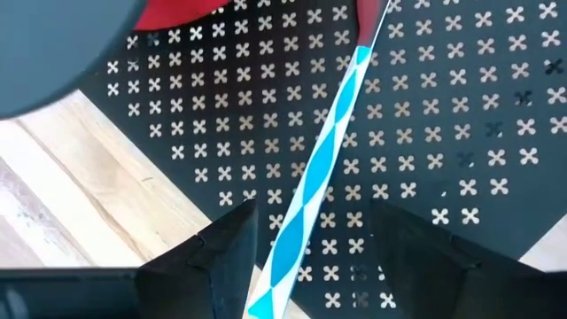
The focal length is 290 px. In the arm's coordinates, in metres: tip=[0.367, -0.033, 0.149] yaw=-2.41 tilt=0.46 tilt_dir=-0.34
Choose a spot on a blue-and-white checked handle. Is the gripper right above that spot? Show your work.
Blue-and-white checked handle: at (312, 188)
Going straight down, the gripper lands at: (315, 206)
Offset right in the image ~ -0.002 m
Offset up in the image ~ 0.007 m
Image right, in the arm's axes = (cos(yaw), sin(yaw)) = (cos(-2.41), sin(-2.41)) = (-0.744, -0.668)
Image up, in the arm's axes = (-sin(yaw), cos(yaw)) = (0.668, -0.744)
Move = offset right * image right + offset up * image up = -0.002 * (-0.744, -0.668) + 0.007 * (0.668, -0.744) = (0.006, -0.004) m
Goal = tip + move = (0.367, -0.033) + (0.006, -0.004) = (0.373, -0.037) m
Length of the move = sqrt(0.006**2 + (-0.004)**2) = 0.007 m
Lined up (within 0.02 m)? 0.007 < 0.02, so yes
